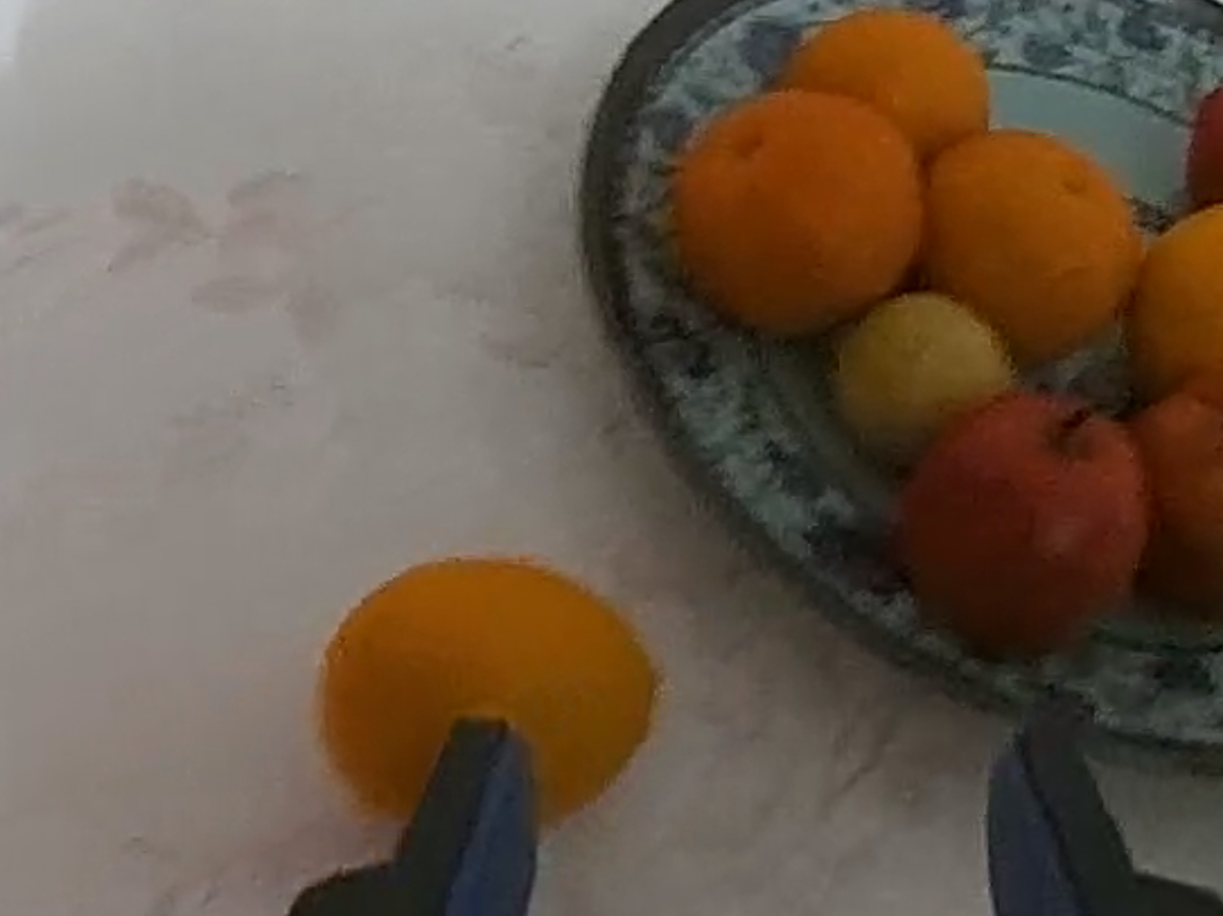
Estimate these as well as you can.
In this gripper camera view, is the orange located at (788, 195) too wide to fit between fingers that open to 5 centimetres?
(A) Yes (B) No
Answer: (B)
Compared to the red apple located at (1027, 499), is the orange located at (788, 195) more to the left or to the right in this photo?
(A) right (B) left
Answer: (B)
Toward the red apple located at (1027, 499) in the image: is the orange located at (788, 195) moved up or down?
(A) up (B) down
Answer: (B)
if the fingers only open to 2 centimetres, is the red apple located at (1027, 499) too wide for them?
(A) No (B) Yes
Answer: (B)
